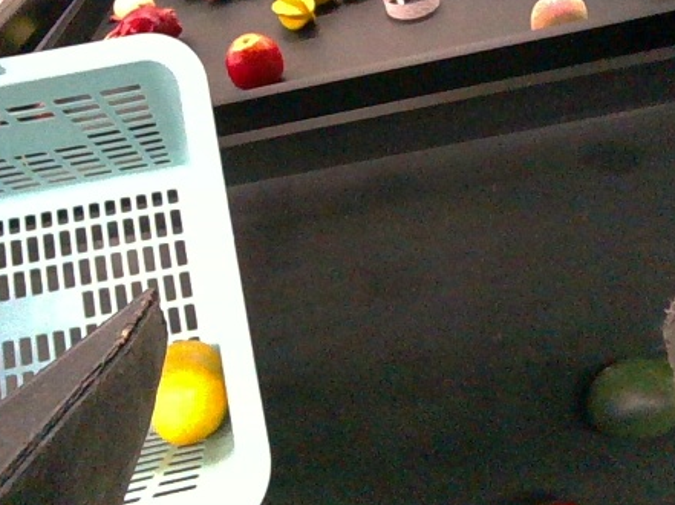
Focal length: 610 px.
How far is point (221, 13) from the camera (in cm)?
131.8
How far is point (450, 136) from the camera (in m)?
0.827
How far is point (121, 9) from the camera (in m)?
1.298
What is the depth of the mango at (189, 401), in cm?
42.2
